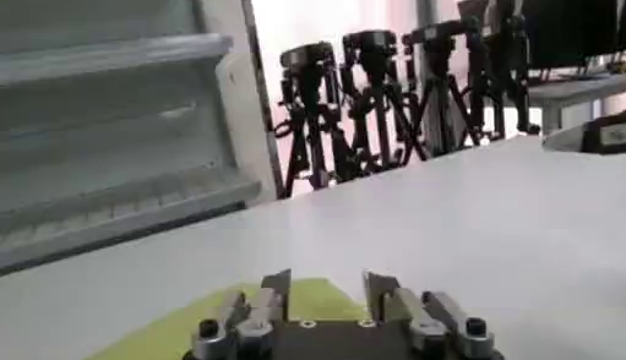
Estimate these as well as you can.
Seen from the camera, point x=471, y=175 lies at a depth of 0.60 m.
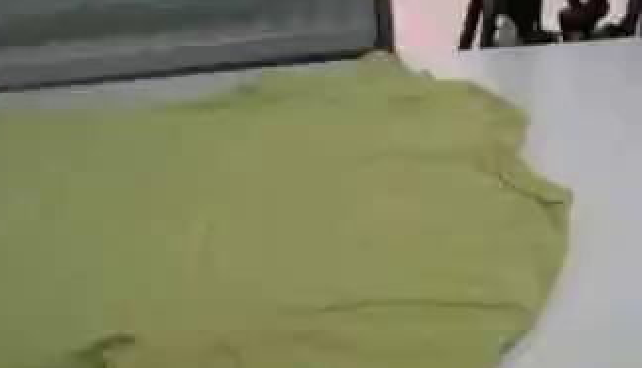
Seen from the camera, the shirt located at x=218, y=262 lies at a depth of 0.38 m.
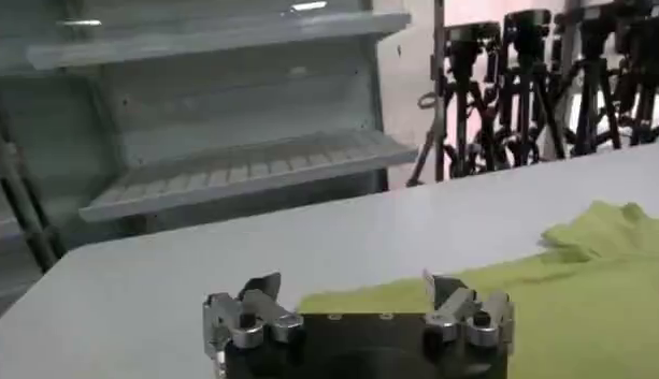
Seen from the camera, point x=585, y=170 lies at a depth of 0.59 m.
